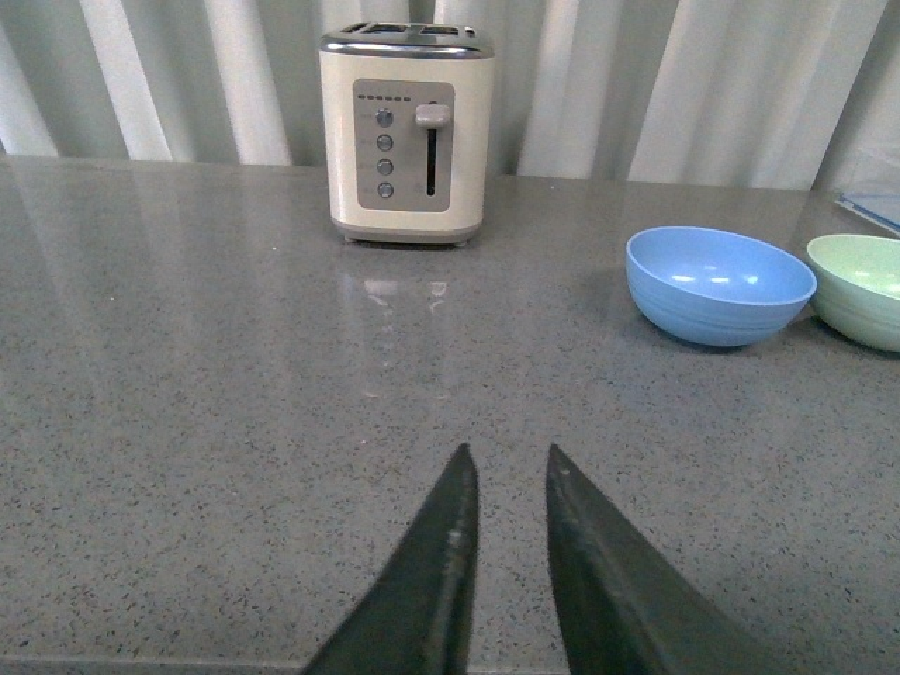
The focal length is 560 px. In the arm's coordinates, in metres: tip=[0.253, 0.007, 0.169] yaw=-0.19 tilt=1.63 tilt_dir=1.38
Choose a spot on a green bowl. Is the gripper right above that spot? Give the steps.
Green bowl: at (861, 290)
Spot straight below the gripper: below the image
Gap right in the image ~ 0.284 m
Gap up in the image ~ 0.285 m
Image right, in the arm's axes = (cos(yaw), sin(yaw)) = (cos(-0.19), sin(-0.19)) = (0.982, -0.189)
Image up, in the arm's axes = (-sin(yaw), cos(yaw)) = (0.189, 0.982)
Move = gap right * image right + gap up * image up = 0.284 * (0.982, -0.189) + 0.285 * (0.189, 0.982) = (0.333, 0.226) m
Goal = tip + move = (0.253, 0.007) + (0.333, 0.226) = (0.586, 0.233) m
Distance to move = sqrt(0.333**2 + 0.226**2) = 0.402 m
Lined up (within 0.02 m)? 0.402 >= 0.02, so no
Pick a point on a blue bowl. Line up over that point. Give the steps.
Blue bowl: at (719, 284)
Spot straight below the gripper: below the image
Gap right in the image ~ 0.221 m
Gap up in the image ~ 0.358 m
Image right, in the arm's axes = (cos(yaw), sin(yaw)) = (cos(-0.19), sin(-0.19)) = (0.982, -0.189)
Image up, in the arm's axes = (-sin(yaw), cos(yaw)) = (0.189, 0.982)
Move = gap right * image right + gap up * image up = 0.221 * (0.982, -0.189) + 0.358 * (0.189, 0.982) = (0.285, 0.310) m
Goal = tip + move = (0.253, 0.007) + (0.285, 0.310) = (0.538, 0.317) m
Distance to move = sqrt(0.285**2 + 0.310**2) = 0.421 m
Lined up to begin with (within 0.02 m)? 0.421 >= 0.02, so no
